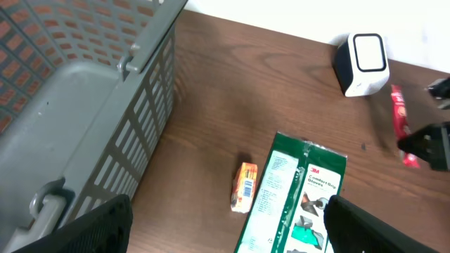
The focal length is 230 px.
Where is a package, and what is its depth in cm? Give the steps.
Pixel: (244, 183)
Edge pixels: (240, 211), (247, 163)
Size in the image = sqrt((247 - 240)**2 + (211 - 163)**2) = 49 px
True size ~ 7.7 cm
Distance = focal length * true size / size in the image = 230 * 7.7 / 49 = 36.1 cm
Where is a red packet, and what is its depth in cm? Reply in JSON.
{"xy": [401, 122], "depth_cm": 40.5}
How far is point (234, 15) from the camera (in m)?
0.57
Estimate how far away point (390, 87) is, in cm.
54.7
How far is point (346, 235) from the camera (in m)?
0.08
